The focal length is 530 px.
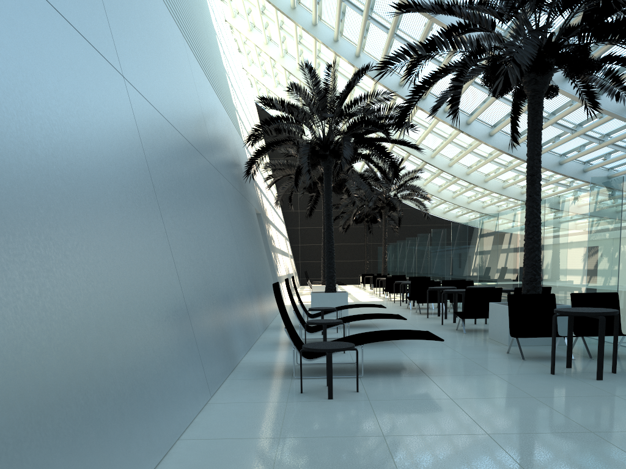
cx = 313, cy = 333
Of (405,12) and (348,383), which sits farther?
(405,12)

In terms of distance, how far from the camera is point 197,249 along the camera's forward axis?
6.62 m

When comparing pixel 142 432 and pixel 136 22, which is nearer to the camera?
pixel 142 432

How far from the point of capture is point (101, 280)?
11.4 feet

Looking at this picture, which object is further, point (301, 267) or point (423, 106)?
point (301, 267)

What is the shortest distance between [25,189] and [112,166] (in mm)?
1565

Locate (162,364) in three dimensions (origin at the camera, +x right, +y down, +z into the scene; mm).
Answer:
(-1206, 246, 4267)

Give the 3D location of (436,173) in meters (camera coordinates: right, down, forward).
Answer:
(6.62, -8.60, 28.65)

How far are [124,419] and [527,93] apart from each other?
8471mm

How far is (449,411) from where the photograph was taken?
4.86 meters

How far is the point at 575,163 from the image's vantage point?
20.0 m

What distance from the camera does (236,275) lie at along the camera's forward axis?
9.31 meters

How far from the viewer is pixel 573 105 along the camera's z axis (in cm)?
1525

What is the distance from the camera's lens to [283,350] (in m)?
8.70

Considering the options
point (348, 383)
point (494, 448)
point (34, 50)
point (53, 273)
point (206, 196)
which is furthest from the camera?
point (206, 196)

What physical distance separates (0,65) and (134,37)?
372 centimetres

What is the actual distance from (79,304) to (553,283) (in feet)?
32.7

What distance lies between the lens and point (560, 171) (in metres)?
20.1

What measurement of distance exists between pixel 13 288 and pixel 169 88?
585cm

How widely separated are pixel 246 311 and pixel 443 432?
19.0 ft

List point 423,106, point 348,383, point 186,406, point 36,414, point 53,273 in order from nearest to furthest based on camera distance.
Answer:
point 36,414, point 53,273, point 186,406, point 348,383, point 423,106

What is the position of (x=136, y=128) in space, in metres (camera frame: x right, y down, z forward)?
(-1.72, -2.00, 5.19)

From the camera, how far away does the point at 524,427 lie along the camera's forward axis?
434 cm
